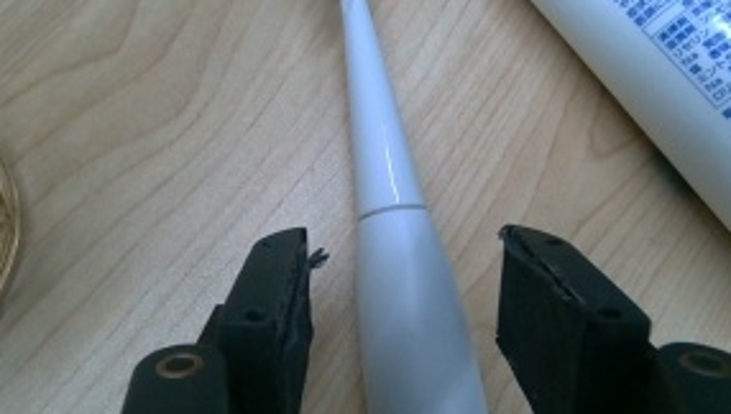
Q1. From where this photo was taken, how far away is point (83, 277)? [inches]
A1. 5.1 inches.

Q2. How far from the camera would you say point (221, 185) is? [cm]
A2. 13.7 centimeters.

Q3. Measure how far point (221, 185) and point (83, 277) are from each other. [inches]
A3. 1.5 inches.

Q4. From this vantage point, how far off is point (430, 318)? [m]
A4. 0.113 meters.

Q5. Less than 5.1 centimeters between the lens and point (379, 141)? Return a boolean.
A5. False

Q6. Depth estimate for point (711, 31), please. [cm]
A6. 12.4 centimeters.

